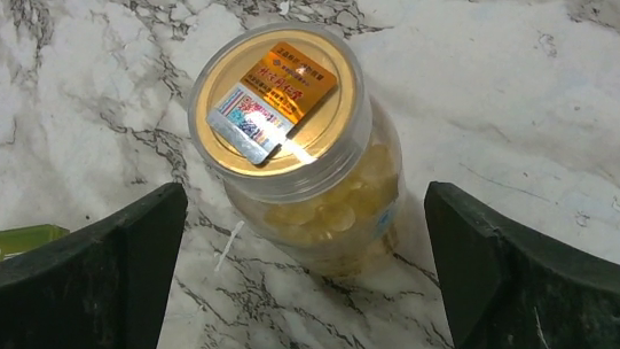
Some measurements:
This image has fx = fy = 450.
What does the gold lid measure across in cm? 3.6 cm
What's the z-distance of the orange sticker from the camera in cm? 9.8 cm
